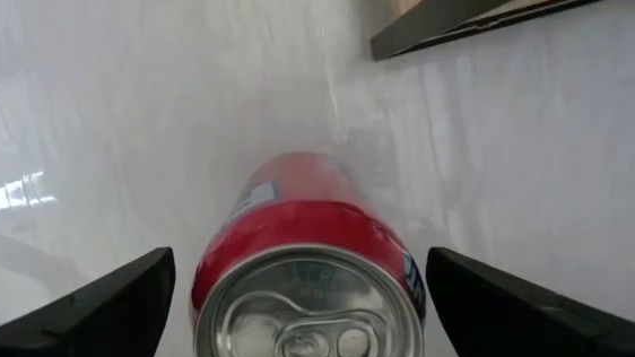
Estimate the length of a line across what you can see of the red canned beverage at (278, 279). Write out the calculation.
Physical span ≈ 5.8 cm
Edges: (194, 279), (422, 279)
Span in pixels = 422 - 194 = 228 px
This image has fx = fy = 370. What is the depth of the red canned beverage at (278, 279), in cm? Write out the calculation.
Distance from the camera = focal length * physical span / span in pixels = 370 * 5.8 / 228 = 9.4 cm
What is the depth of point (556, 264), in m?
0.20
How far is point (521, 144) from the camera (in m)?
0.19
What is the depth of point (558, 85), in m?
0.18
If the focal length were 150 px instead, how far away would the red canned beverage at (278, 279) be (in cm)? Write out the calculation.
Distance from the camera = focal length * physical span / span in pixels = 150 * 5.8 / 228 = 3.8 cm
